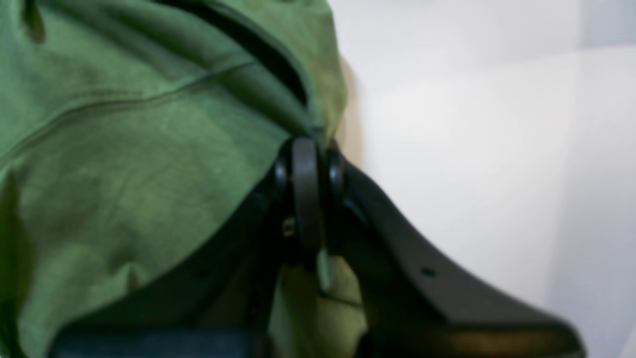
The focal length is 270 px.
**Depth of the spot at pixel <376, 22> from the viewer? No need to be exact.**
The spot at pixel <376, 22> has a depth from the camera of 5 inches.

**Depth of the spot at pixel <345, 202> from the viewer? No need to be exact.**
The spot at pixel <345, 202> has a depth from the camera of 3 inches.

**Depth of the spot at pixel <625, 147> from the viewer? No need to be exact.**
The spot at pixel <625, 147> has a depth from the camera of 6 inches.

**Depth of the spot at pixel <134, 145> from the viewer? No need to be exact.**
The spot at pixel <134, 145> has a depth from the camera of 5 inches.

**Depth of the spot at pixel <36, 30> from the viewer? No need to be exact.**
The spot at pixel <36, 30> has a depth from the camera of 4 inches.

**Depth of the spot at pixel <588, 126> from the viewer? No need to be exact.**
The spot at pixel <588, 126> has a depth from the camera of 6 inches.

